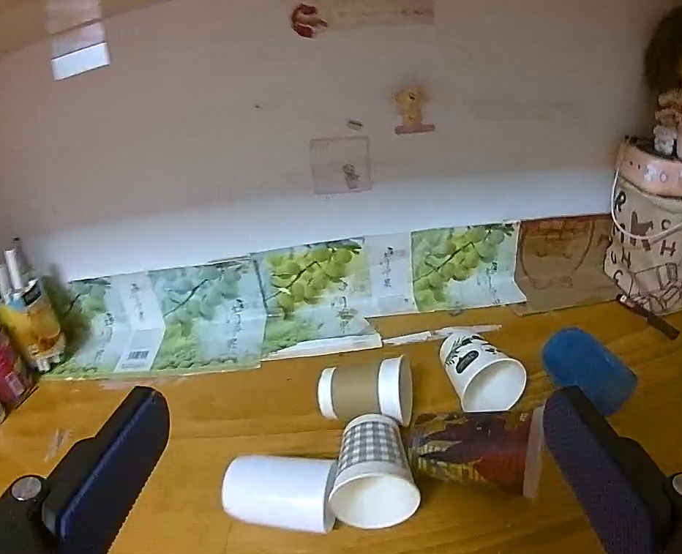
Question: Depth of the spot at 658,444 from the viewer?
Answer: Estimated at 13.6 inches.

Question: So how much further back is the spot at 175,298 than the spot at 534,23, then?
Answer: 6.1 inches farther.

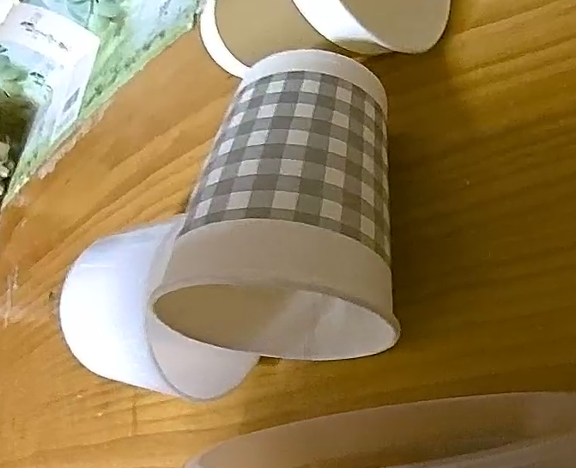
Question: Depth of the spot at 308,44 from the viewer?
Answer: Estimated at 7.4 inches.

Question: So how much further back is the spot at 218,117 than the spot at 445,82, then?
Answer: 3.5 inches farther.

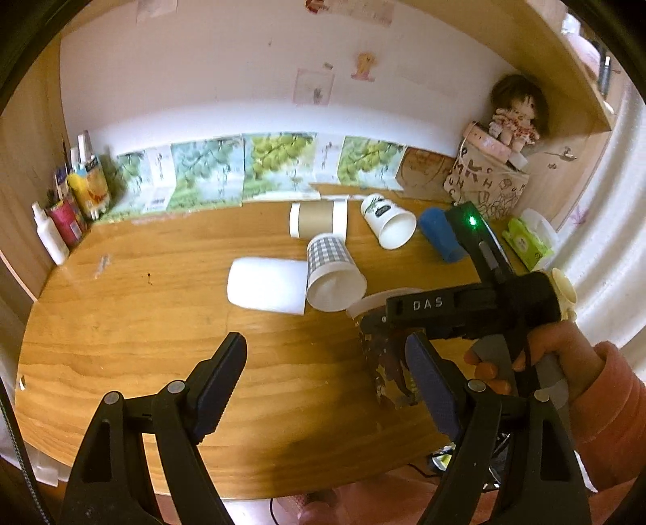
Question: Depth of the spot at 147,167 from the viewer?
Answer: Estimated at 15.6 inches.

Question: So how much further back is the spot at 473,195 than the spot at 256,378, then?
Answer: 10.4 inches farther.

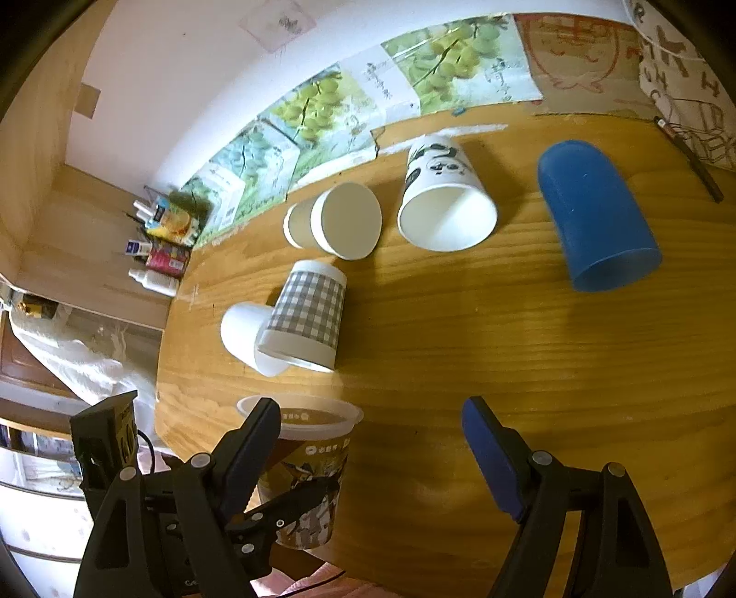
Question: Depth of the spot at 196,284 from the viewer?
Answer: Estimated at 19.1 inches.

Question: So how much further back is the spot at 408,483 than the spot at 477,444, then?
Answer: 4.0 inches farther.

